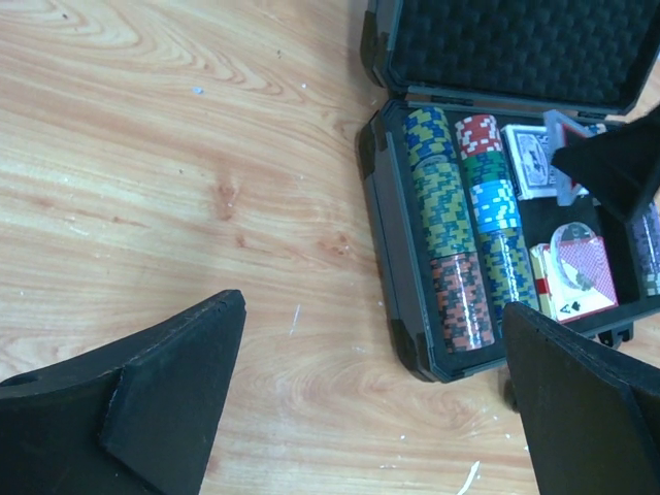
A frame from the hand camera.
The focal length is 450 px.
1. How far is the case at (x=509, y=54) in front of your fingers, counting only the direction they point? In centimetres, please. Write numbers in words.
Thirty centimetres.
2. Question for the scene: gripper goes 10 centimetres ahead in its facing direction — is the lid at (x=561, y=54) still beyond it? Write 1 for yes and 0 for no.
1
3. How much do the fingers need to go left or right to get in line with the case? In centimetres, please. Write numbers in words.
Eleven centimetres to the right.
